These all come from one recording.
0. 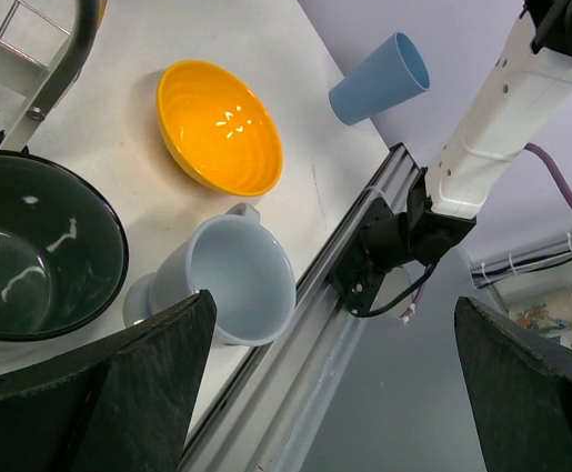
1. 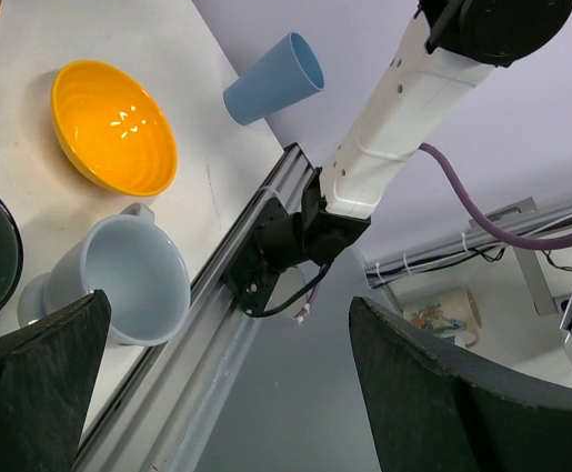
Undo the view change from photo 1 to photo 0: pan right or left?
right
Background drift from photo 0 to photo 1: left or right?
left
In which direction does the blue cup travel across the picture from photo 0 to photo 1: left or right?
left
